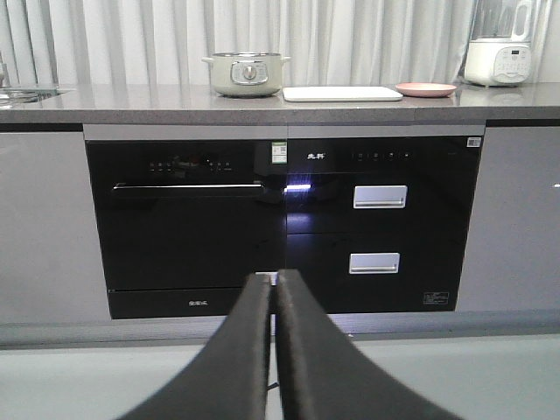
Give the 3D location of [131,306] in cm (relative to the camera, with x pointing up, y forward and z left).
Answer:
(-38.8, 146.0, 46.5)

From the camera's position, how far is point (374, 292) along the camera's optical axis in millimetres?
1492

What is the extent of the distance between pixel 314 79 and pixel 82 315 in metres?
1.266

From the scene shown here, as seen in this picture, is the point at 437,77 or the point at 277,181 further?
the point at 437,77

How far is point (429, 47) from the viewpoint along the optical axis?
6.009 ft

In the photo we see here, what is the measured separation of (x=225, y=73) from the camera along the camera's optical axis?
1410 millimetres

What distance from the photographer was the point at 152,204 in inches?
52.37

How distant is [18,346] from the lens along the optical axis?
1505mm

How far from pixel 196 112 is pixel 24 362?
1.018m

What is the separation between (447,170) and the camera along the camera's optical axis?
1.343 m

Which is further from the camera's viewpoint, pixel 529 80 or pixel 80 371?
pixel 529 80

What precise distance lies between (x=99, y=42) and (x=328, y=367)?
1957mm

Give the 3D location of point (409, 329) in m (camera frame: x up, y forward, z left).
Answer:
(-0.495, 1.559, -0.495)

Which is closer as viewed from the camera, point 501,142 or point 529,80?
point 501,142

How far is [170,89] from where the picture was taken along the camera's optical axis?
5.431ft

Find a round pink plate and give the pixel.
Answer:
(425, 88)

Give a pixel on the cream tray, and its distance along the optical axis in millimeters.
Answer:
[341, 93], 1511 millimeters

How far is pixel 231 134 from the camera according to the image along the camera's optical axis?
4.176 feet

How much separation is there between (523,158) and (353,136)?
532mm

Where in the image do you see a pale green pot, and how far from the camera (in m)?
(246,73), 1.386 m
